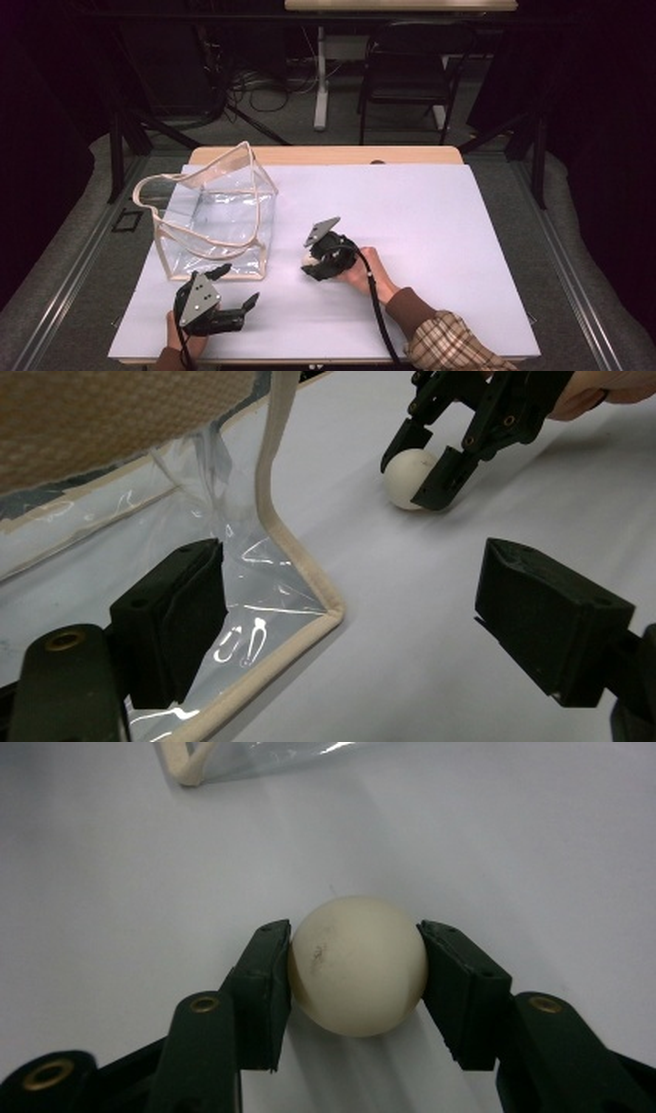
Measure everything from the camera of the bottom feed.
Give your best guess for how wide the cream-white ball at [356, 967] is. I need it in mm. Around 31mm
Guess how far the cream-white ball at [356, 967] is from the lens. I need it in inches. Around 2.6in
